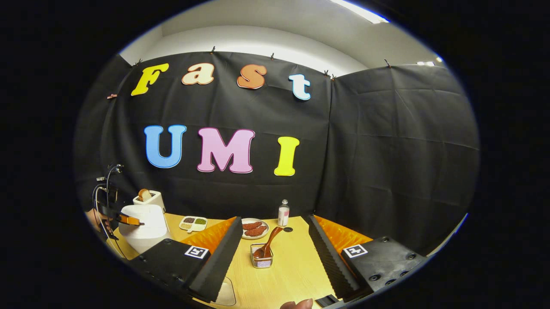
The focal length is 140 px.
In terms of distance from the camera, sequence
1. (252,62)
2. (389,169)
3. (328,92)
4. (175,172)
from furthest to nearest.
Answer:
(328,92), (252,62), (175,172), (389,169)

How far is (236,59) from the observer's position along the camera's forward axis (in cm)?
76.8

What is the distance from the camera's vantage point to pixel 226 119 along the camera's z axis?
79.8 cm

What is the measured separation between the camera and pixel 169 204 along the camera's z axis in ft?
2.302

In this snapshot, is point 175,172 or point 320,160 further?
point 320,160

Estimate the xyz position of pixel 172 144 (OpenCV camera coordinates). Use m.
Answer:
(-0.652, -0.095, 0.688)

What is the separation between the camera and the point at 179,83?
2.091ft

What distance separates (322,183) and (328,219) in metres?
0.340

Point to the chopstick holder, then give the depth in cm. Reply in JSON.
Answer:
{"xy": [261, 261], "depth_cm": 33.6}

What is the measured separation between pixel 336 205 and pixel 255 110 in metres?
0.975

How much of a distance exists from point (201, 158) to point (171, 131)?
29.9cm

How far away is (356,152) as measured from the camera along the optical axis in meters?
0.859

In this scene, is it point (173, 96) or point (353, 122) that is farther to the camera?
point (353, 122)

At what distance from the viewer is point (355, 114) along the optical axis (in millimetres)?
894

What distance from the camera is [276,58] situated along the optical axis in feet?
2.957

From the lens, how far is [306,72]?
101.5 cm

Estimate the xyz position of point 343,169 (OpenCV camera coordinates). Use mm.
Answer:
(505, 98, 928)

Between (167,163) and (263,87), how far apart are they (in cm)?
89.4
